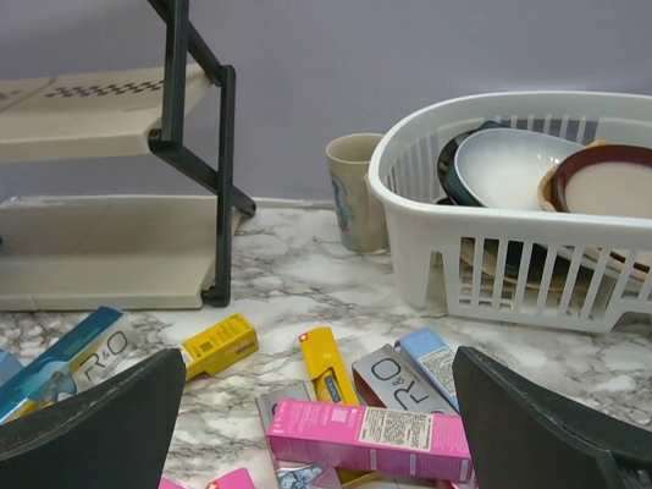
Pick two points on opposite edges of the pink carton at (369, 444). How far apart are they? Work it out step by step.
Physical size ≈ 4.9 cm
Edge pixels: (367, 470), (373, 407)
Size in pixels = √((373 − 367)² + (470 − 407)²) = 63 px
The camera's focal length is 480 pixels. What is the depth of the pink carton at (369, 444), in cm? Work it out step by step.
Distance from the camera = focal length × physical size / size in pixels = 480 × 4.9 / 63 = 37.3 cm
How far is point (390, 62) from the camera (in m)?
0.66
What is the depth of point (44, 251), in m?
0.71
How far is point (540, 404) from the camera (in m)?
0.09
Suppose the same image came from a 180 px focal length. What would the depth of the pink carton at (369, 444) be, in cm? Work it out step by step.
Distance from the camera = focal length × physical size / size in pixels = 180 × 4.9 / 63 = 14.0 cm
